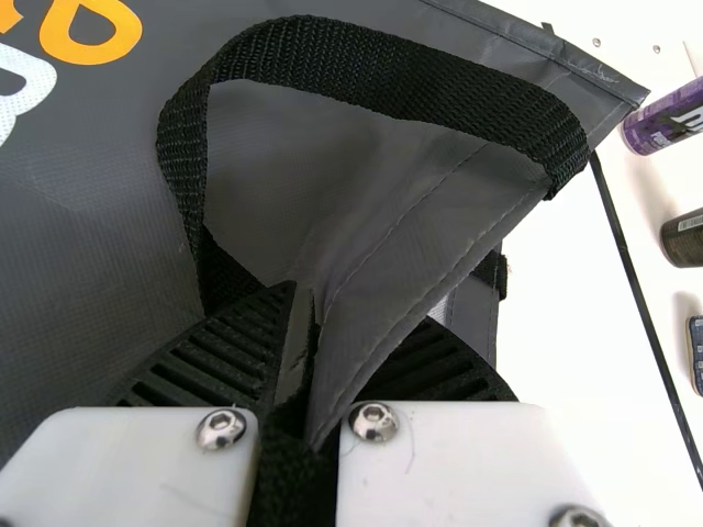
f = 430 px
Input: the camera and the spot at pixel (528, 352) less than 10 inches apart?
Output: No.
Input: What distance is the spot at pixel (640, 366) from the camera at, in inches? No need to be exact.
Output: 18 inches or so.
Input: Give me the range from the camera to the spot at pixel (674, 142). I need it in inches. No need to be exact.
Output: The spot at pixel (674, 142) sits about 20 inches away.
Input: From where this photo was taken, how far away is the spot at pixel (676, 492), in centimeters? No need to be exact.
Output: Its depth is about 43 centimeters.
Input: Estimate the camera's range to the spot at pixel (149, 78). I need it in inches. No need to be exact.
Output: Roughly 8 inches.
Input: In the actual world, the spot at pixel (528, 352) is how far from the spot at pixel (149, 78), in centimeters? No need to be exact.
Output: It comes to 37 centimeters.
